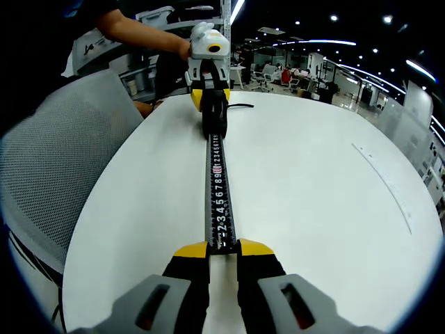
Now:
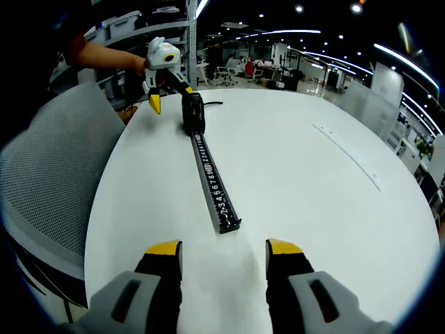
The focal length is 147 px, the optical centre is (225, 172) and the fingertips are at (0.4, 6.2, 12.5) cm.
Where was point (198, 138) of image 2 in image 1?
[215, 138]
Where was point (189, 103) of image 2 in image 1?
[209, 99]
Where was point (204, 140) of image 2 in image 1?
[222, 141]
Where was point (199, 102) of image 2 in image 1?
[222, 99]
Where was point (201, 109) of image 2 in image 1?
[224, 108]
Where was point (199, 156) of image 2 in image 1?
[210, 155]
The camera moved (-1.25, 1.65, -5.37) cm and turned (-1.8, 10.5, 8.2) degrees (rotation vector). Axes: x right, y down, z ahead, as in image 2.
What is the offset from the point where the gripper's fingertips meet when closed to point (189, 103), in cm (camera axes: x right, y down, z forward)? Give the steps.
Match in image 1: (209, 99)
Lens distortion: too large to triangulate
Depth by eye ≈ 27.3 cm
Right of the camera ≈ -7.4 cm
Down from the camera ≈ -14.2 cm
Offset = (right, down, depth) - fingertips = (-7.4, -14.2, 27.3) - (0.4, 6.2, 12.5) = (-7.8, -20.4, 14.8) cm
Between the fingers? no
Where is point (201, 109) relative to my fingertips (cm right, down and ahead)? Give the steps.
Match in image 1: (224, 108)
Lens distortion: small
Without the rotation = (224, 108) rotated by (1.8, -10.5, -8.2) degrees = (187, 104)
Shift in x = 187 - 201 = -14 px
Pixels from centre = 187 - 225 = -38 px
Depth = (focal length × move right - pixels from centre × move ahead) / shift = (147 × (-1.25) - (-38) × (-5.37)) / (-14) = (-183.75 - 204.06) / (-14) = -387.81 / (-14) = 27.7 cm
Right of the camera ≈ -4.8 cm
Down from the camera ≈ -12.7 cm
Offset = (right, down, depth) - fingertips = (-4.8, -12.7, 27.7) - (0.4, 6.2, 12.5) = (-5.2, -18.9, 15.2) cm
Between the fingers? no
